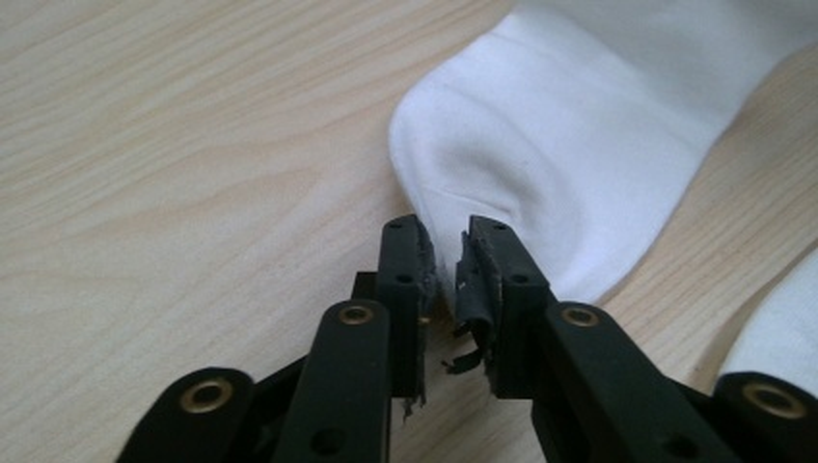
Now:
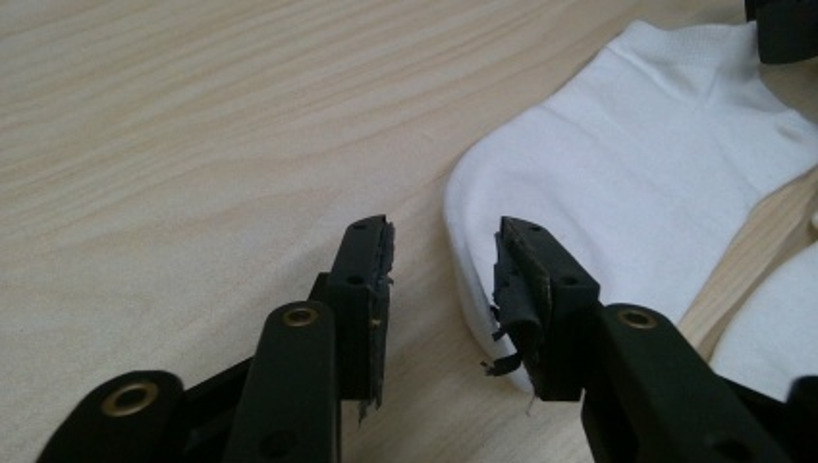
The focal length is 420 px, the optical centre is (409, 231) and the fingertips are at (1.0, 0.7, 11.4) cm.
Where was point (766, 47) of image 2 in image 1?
out of view
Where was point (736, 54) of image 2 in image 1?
out of view
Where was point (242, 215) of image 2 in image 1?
[229, 198]
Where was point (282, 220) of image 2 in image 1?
[268, 201]
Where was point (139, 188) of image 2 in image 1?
[137, 177]
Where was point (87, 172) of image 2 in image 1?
[93, 165]
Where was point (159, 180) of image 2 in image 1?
[155, 169]
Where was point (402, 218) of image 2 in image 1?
[386, 195]
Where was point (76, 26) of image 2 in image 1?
[88, 30]
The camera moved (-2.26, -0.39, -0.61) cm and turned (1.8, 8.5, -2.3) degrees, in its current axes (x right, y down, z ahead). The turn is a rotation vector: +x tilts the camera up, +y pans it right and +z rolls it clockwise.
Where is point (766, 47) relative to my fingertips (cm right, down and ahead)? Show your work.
Same point in image 1: out of view, so can't triangulate
Depth by eye ≈ 17.0 cm
Right of the camera ≈ 14.6 cm
Down from the camera ≈ -7.5 cm
From the fingertips = (right, down, depth) − fingertips = (14.6, -7.5, 17.0) − (1.0, 0.7, 11.4) = (13.6, -8.2, 5.6) cm
Between the fingers? no
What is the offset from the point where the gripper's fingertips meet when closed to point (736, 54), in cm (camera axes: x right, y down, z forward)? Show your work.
Same point in image 1: out of view, so can't triangulate
Depth by eye ≈ 18.3 cm
Right of the camera ≈ 14.4 cm
Down from the camera ≈ -7.8 cm
From the fingertips = (right, down, depth) − fingertips = (14.4, -7.8, 18.3) − (1.0, 0.7, 11.4) = (13.4, -8.5, 6.9) cm
Between the fingers? no
